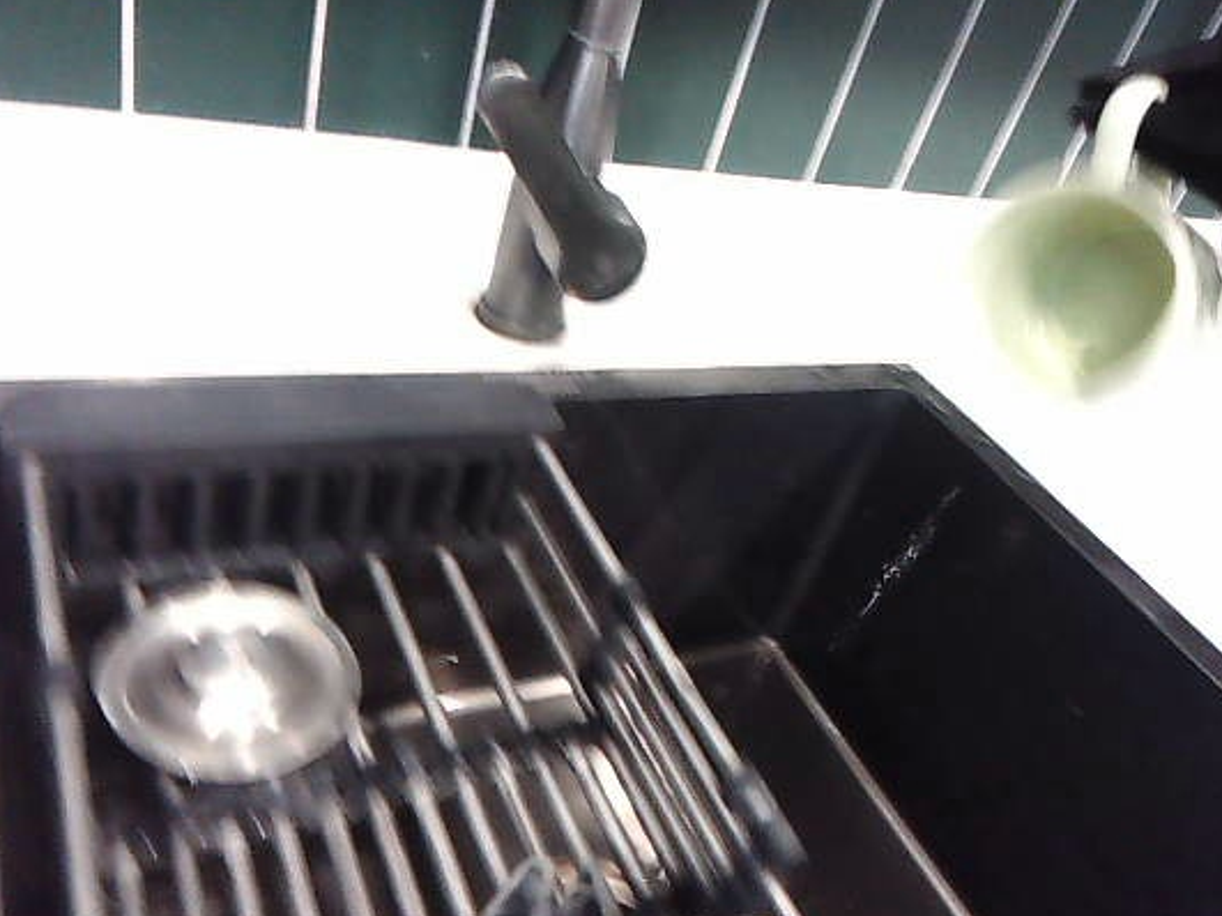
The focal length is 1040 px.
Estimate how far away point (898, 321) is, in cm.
67.7
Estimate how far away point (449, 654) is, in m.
0.44
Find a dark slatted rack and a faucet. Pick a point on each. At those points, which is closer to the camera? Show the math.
Dark slatted rack: at (298, 905), depth ~ 33.1 cm
Faucet: at (567, 238), depth ~ 42.6 cm
Depths: 33.1 < 42.6
Answer: dark slatted rack
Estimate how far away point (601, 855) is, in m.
0.38
